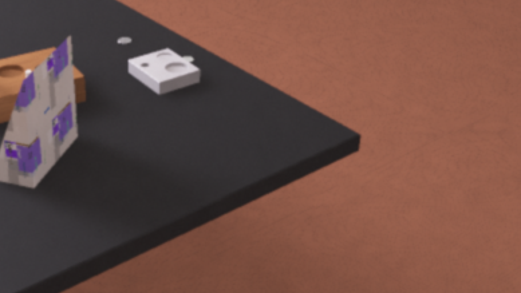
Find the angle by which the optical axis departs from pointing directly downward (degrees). 58
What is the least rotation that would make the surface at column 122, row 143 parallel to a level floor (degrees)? 0
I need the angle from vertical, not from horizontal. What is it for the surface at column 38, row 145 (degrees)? 0
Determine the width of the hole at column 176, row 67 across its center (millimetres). 37
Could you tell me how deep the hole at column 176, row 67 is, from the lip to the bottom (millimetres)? 7
